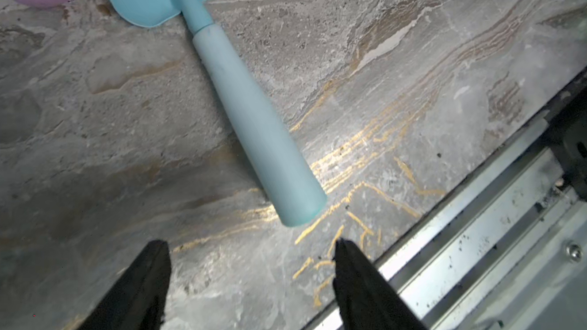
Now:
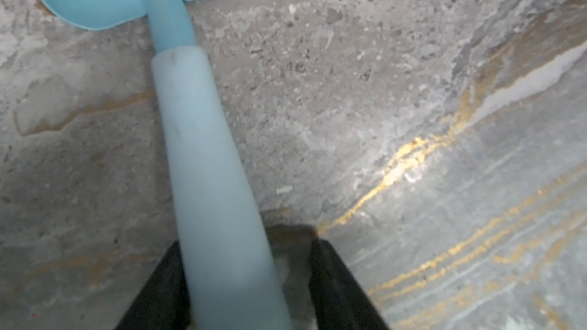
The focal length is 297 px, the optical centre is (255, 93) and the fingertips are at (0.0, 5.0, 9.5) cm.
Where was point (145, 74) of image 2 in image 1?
[174, 50]
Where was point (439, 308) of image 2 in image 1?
[349, 169]
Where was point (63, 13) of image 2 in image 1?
[125, 14]
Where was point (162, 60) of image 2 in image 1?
[202, 33]
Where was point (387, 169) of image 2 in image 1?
[317, 97]
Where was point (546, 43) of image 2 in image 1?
[391, 25]
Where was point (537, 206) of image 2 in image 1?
[393, 110]
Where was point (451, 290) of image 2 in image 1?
[354, 159]
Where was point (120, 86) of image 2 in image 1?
[157, 58]
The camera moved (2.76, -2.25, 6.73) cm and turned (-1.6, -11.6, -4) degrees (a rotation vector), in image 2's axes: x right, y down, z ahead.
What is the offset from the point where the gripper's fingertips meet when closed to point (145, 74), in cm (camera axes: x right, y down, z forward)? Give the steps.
Same point in image 1: (174, 50)
Lens distortion: small
Corrected for the turn = (174, 50) rotated by (1.6, 11.6, 4) degrees = (239, 40)
Disparity in x = 239 - 145 = 94 px
Pixels from centre = 239 - 255 = -16 px
Depth = (focal length * move right - pixels from centre * move ahead) / disparity = (297 * 2.76 - (-16) * 6.73) / 94 = (819.72 - (-107.68)) / 94 = 927.4 / 94 = 9.9 cm
Right of the camera = (x - centre x) * depth / focal length = (145 - 255) * 9.9 / 297 = -3.7 cm
Down from the camera = (y - centre y) * depth / focal length = (74 - 93) * 9.9 / 297 = -0.6 cm
From the fingertips = (right, down, depth) - fingertips = (-3.7, -0.6, 9.9) - (0.0, 5.0, 9.5) = (-3.7, -5.6, 0.4) cm
Would the fingertips close on that exact spot? no
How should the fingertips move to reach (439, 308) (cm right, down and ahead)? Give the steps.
Same point in image 1: (349, 169)
Lens distortion: small
Corrected for the turn = (349, 169) rotated by (1.6, 11.6, 4) degrees = (414, 176)
Disparity in y = 176 - 308 = -132 px
Pixels from centre = 176 - 93 = 83 px
Depth = (focal length * move down - pixels from centre * move ahead) / disparity = (297 * (-2.25) - 83 * 6.73) / (-132) = (-668.25 - 558.59) / (-132) = -1226.84 / (-132) = 9.3 cm
Right of the camera ~ 5.8 cm
Down from the camera ~ 6.3 cm
From the fingertips = (right, down, depth) - fingertips = (5.8, 6.3, 9.3) - (0.0, 5.0, 9.5) = (5.8, 1.3, -0.2) cm
Would the fingertips close on that exact spot? no
